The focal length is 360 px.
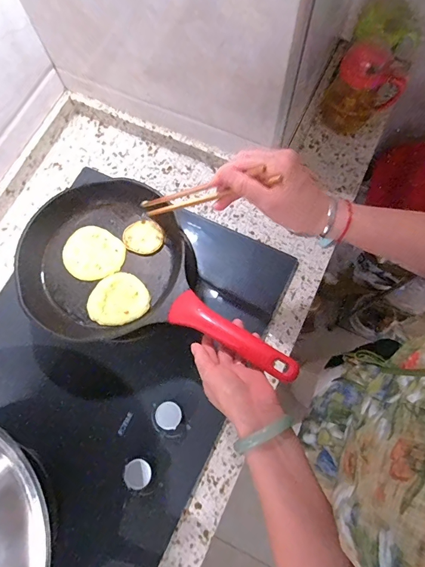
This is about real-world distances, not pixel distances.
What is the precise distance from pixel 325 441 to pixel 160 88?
1.903 ft

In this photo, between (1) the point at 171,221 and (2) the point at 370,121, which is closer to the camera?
(1) the point at 171,221

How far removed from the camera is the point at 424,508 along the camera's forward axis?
9.22 inches

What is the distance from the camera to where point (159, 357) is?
592mm

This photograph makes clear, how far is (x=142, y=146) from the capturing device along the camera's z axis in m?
0.727

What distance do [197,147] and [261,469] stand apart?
54.3cm

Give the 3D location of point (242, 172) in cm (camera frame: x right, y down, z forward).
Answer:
(3.1, -11.6, 38.0)

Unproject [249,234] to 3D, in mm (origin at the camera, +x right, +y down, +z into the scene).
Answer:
(69, -90, 672)

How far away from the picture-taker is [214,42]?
0.472 m

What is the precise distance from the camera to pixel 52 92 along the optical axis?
2.295 feet

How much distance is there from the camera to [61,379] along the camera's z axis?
602 millimetres

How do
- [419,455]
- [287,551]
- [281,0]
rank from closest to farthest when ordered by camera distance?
1. [419,455]
2. [287,551]
3. [281,0]

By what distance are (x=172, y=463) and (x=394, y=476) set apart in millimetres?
380

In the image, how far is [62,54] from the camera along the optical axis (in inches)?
24.83

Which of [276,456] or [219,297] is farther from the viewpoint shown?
[219,297]

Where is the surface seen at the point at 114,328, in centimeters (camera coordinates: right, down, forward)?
(-14.4, 6.6, 53.4)

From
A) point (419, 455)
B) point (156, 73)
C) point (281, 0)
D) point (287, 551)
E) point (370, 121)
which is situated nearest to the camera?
point (419, 455)

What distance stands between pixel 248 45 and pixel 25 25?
38.7cm

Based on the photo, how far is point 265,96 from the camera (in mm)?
516

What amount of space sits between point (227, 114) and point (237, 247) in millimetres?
216

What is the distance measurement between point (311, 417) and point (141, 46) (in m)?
0.587

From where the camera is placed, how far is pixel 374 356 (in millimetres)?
485

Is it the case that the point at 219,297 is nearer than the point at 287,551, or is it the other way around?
the point at 287,551
